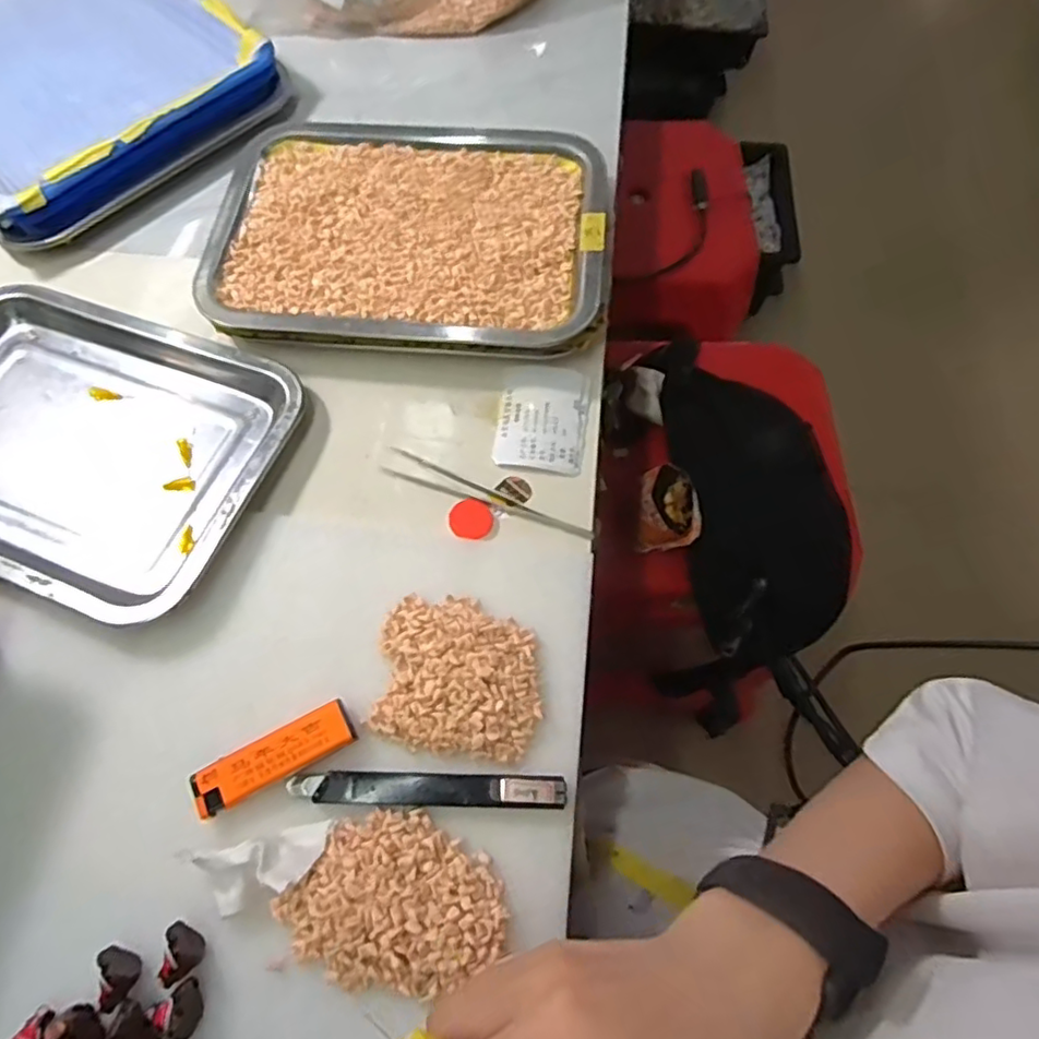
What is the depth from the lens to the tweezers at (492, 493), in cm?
39.8
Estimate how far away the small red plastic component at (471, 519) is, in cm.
39.2
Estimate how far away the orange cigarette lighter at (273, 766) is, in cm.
33.1
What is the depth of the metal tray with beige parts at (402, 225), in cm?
45.7
